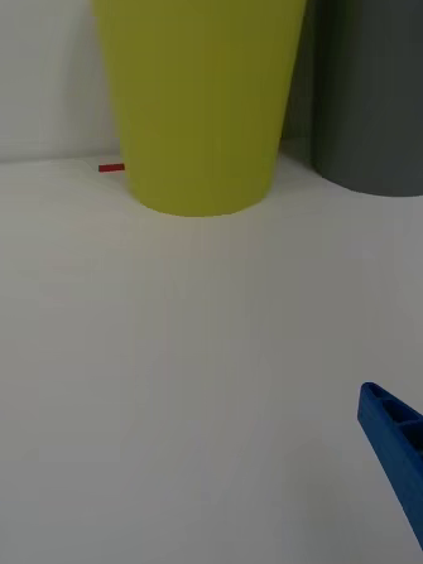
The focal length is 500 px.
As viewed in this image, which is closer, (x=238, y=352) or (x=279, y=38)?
(x=238, y=352)

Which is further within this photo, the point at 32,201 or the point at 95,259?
the point at 32,201

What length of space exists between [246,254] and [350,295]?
96 mm

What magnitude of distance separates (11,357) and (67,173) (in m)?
0.291

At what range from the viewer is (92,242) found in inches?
17.88

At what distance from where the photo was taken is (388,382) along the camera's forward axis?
328mm

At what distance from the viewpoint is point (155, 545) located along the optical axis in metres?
0.247

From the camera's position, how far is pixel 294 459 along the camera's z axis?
0.933 ft

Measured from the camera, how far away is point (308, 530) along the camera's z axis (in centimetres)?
25.4

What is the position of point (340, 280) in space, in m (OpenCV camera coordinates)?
(0.104, -0.001, 0.411)

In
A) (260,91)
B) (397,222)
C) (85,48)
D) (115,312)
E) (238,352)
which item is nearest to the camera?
(238,352)

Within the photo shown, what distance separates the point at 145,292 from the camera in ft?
1.312

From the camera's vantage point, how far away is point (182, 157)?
44.7 centimetres

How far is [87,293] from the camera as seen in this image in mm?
398

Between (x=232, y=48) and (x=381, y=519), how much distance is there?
336 millimetres

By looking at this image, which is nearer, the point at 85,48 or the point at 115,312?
the point at 115,312

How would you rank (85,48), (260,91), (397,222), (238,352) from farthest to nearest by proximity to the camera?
1. (85,48)
2. (397,222)
3. (260,91)
4. (238,352)

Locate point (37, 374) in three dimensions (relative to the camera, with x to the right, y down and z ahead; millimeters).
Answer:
(-118, 62, 331)

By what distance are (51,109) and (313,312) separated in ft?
1.275

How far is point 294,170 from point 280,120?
0.336ft

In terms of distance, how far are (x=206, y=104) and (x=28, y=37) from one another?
0.797 feet

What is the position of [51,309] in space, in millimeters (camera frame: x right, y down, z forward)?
(-125, 22, 381)

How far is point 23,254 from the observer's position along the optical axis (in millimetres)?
439
